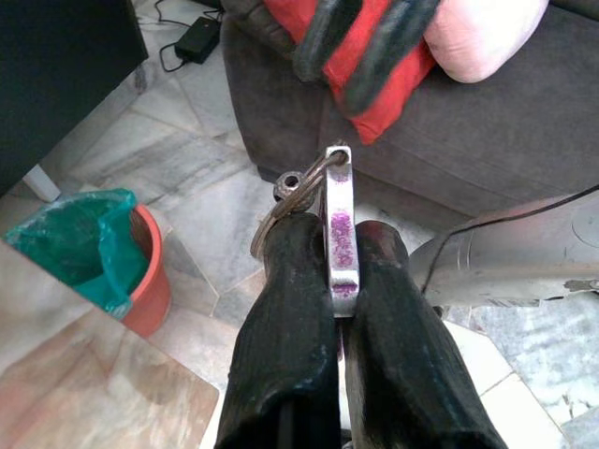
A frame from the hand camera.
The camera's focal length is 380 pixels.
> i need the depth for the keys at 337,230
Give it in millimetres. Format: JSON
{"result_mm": 75}
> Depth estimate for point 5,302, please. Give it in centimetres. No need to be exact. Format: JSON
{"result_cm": 16}
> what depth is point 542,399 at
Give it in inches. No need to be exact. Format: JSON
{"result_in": 33}
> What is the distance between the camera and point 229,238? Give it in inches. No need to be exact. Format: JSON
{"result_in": 39}
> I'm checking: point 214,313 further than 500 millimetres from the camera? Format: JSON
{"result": true}
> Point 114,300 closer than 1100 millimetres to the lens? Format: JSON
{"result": true}
